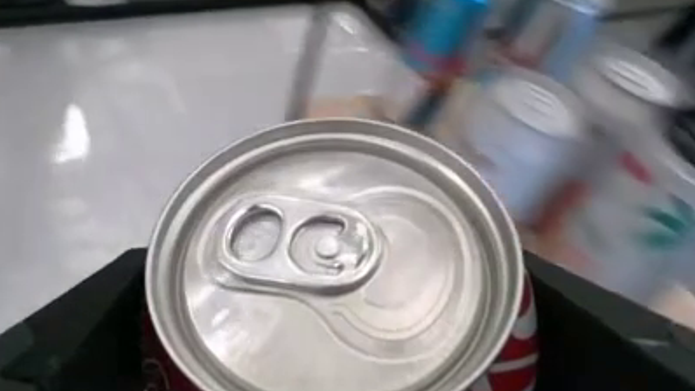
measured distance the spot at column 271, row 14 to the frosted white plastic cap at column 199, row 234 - not visible
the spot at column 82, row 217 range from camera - 15 in
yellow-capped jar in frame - no
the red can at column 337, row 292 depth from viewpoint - 3 in
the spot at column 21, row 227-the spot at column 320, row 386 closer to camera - the spot at column 320, row 386
